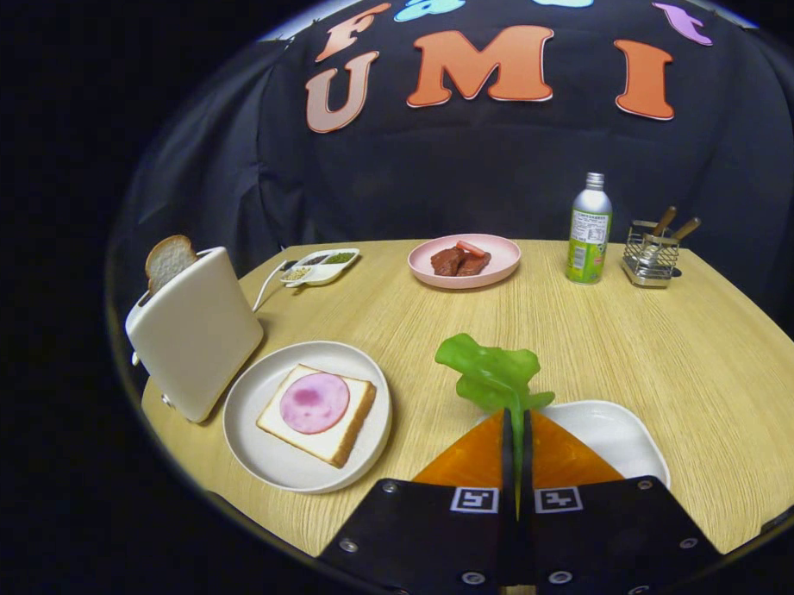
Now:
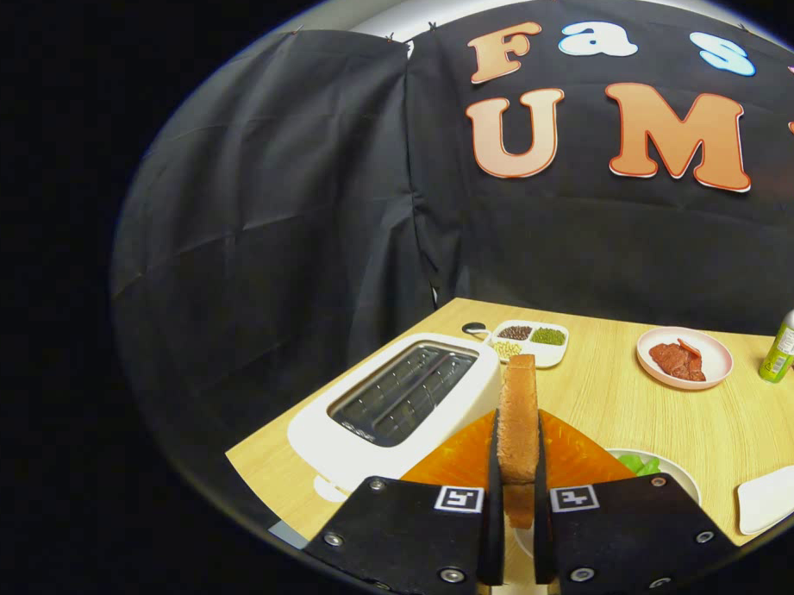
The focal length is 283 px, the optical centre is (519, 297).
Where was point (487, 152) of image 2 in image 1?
[315, 114]
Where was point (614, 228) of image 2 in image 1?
[413, 156]
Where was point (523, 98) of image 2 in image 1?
[347, 65]
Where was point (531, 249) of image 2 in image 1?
[349, 191]
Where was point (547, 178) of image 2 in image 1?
[360, 125]
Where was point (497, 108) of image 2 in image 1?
[327, 77]
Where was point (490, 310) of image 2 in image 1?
[310, 249]
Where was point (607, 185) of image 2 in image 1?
[411, 120]
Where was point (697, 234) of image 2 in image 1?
[495, 147]
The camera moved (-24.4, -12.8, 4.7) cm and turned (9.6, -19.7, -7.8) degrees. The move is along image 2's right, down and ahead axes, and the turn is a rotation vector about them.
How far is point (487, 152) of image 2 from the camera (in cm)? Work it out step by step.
In image 1: (315, 114)
Lens distortion: too large to triangulate
Estimated depth: about 78.6 cm
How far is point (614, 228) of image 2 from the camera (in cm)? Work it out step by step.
In image 1: (413, 156)
Lens distortion: too large to triangulate
Estimated depth: about 70.9 cm
